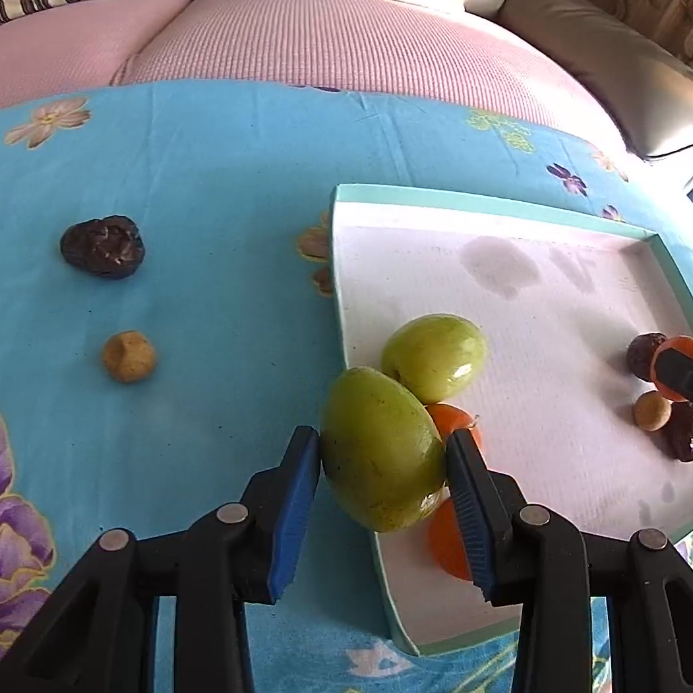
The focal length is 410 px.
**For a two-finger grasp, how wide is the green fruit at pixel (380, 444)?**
Around 4 cm, I'd say.

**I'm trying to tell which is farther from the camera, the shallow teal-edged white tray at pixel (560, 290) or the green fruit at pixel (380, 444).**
Looks like the shallow teal-edged white tray.

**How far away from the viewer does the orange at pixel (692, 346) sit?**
Estimated at 16 cm.

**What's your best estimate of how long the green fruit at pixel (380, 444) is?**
Best guess, 5 cm.

